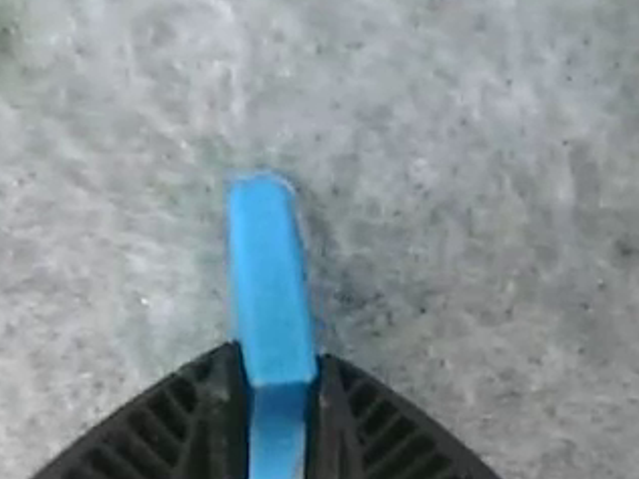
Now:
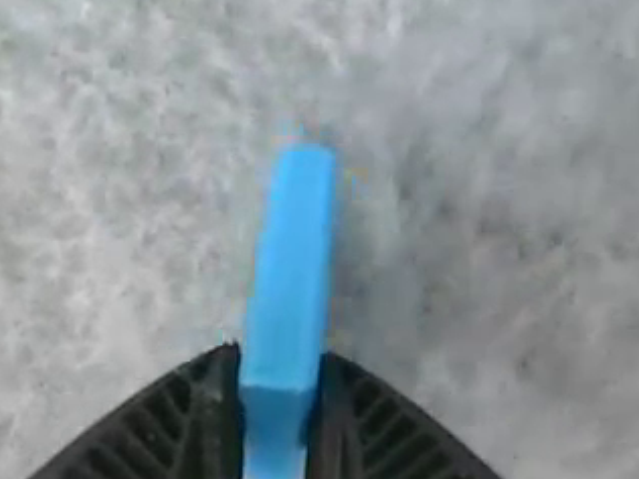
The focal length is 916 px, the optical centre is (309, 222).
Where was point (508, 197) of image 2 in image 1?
[371, 263]
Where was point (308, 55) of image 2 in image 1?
[157, 138]
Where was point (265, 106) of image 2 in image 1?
[119, 189]
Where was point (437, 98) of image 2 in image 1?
[291, 170]
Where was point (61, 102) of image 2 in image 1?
out of view
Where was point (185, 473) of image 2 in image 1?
on the gripper
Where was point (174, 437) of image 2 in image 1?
on the gripper
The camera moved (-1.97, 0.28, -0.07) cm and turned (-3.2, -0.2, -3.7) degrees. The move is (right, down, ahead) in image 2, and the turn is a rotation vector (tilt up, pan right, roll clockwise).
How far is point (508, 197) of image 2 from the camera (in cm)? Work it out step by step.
Same point in image 1: (371, 263)
Lens distortion: small
With the camera's turn undone = (371, 263) rotated by (3.2, 0.2, 3.7) degrees = (373, 216)
Disparity in x = 373 - 508 = -135 px
Pixels from centre = 373 - 309 = 64 px
Depth = (focal length × move right - pixels from centre × move ahead) / disparity = (916 × (-1.97) - 64 × (-0.07)) / (-135) = (-1804.52 - (-4.48)) / (-135) = -1800.04 / (-135) = 13.3 cm
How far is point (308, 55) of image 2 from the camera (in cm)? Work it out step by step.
Same point in image 1: (157, 138)
Lens distortion: small
With the camera's turn undone = (157, 138) rotated by (3.2, 0.2, 3.7) degrees = (167, 77)
Disparity in x = 167 - 308 = -141 px
Pixels from centre = 167 - 309 = -142 px
Depth = (focal length × move right - pixels from centre × move ahead) / disparity = (916 × (-1.97) - (-142) × (-0.07)) / (-141) = (-1804.52 - 9.94) / (-141) = -1814.46 / (-141) = 12.9 cm
